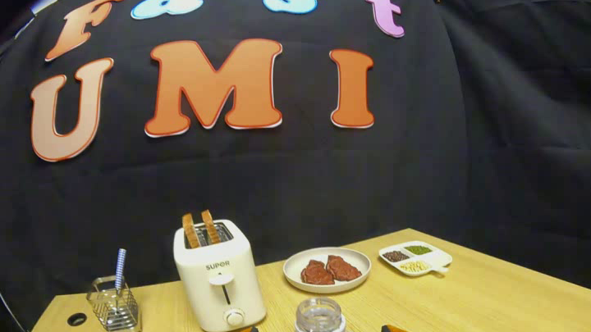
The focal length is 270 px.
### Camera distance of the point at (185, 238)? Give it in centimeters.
39.8 cm

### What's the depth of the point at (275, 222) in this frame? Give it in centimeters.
66.3 cm

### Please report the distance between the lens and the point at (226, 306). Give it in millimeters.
307 mm

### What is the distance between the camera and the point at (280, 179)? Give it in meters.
0.669 m

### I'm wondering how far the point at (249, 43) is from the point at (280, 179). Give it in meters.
0.423 m

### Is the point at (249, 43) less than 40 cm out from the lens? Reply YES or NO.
NO

